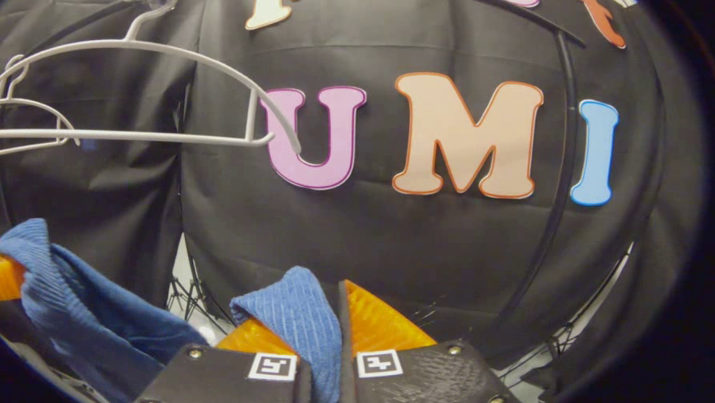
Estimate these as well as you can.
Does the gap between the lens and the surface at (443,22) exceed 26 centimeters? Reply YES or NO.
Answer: YES
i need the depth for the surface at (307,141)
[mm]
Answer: about 641 millimeters
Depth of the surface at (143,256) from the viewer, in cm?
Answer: about 59.8 centimeters
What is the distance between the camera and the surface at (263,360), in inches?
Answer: about 2.6 inches
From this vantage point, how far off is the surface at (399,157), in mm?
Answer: about 590 millimeters
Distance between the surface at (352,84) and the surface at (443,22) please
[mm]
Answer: about 314 millimeters
